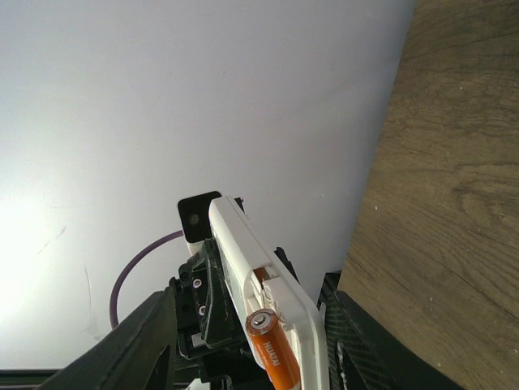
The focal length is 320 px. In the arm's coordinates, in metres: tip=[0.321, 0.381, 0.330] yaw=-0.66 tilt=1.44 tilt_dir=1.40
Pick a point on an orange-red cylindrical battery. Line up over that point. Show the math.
Orange-red cylindrical battery: at (265, 332)
Spot straight below the gripper: (282, 311)
Offset right in the picture ≈ -0.004 m
Offset up in the picture ≈ -0.006 m
Picture right, in the arm's axes = (cos(yaw), sin(yaw)) = (cos(-0.66), sin(-0.66)) = (0.790, -0.613)
Picture up, in the arm's axes = (-sin(yaw), cos(yaw)) = (0.613, 0.790)
Move = offset right × picture right + offset up × picture up = -0.004 × (0.790, -0.613) + (-0.006) × (0.613, 0.790) = (-0.007, -0.002) m
Target = tip + move = (0.321, 0.381) + (-0.007, -0.002) = (0.314, 0.379) m
Length of the move = √((-0.007)² + (-0.002)²) = 0.007 m
Lined up already (within 0.02 m)? 0.007 < 0.02, so yes
